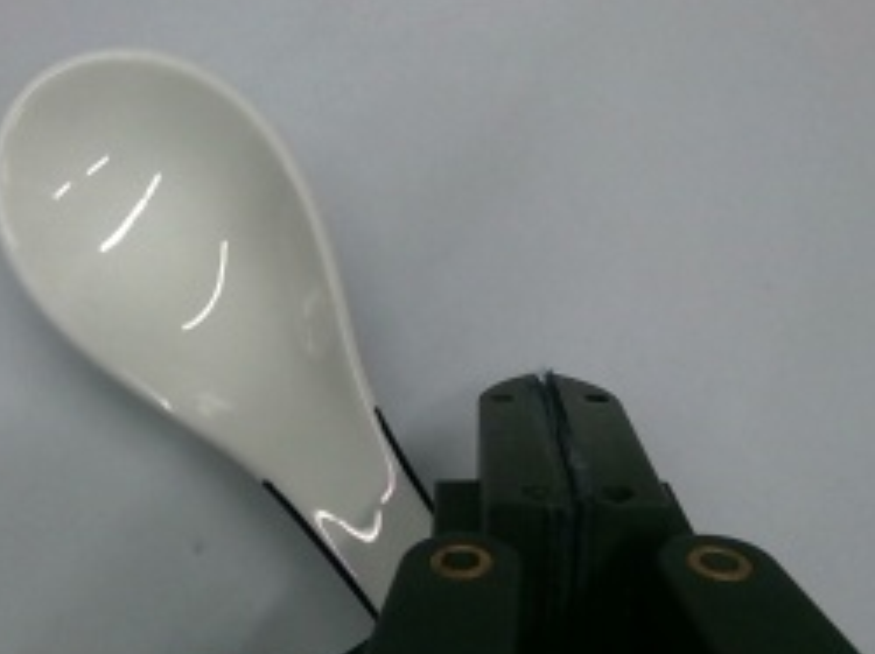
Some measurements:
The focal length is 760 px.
true length of the white spoon:
7.2 cm.
the white spoon z distance from camera:
10.5 cm.
